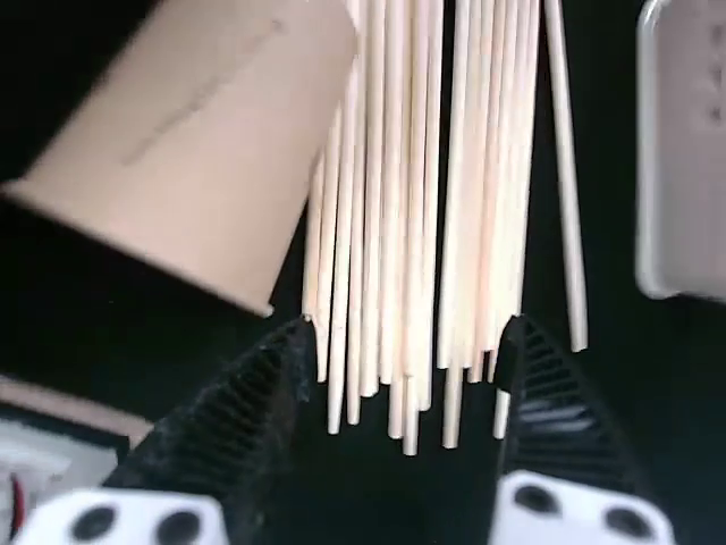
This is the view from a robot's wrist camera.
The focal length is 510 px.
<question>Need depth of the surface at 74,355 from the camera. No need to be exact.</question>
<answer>Approx. 0.17 meters</answer>
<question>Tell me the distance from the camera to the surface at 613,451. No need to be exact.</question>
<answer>Approx. 0.08 meters</answer>
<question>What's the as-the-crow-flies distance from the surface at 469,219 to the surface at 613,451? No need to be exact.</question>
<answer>Approx. 0.14 meters</answer>
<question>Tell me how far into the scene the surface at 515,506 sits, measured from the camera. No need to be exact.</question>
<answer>Approx. 0.08 meters</answer>
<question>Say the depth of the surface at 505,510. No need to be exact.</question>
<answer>Approx. 0.07 meters</answer>
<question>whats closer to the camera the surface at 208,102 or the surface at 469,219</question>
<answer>The surface at 208,102</answer>
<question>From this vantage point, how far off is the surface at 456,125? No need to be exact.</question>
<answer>Approx. 0.21 meters</answer>
